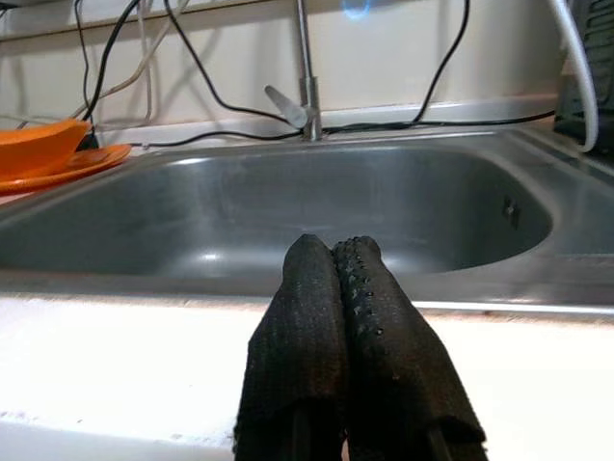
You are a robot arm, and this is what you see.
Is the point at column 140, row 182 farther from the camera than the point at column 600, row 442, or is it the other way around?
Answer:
the point at column 140, row 182
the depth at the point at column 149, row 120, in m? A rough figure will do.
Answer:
~0.68 m
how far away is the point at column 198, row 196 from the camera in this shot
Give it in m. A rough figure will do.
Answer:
~0.58 m
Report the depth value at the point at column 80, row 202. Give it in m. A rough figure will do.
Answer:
~0.47 m
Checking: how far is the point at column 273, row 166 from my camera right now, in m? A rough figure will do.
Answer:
~0.55 m
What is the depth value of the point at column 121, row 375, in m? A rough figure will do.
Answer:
~0.14 m
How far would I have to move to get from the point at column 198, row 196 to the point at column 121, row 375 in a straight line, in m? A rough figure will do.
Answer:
~0.46 m
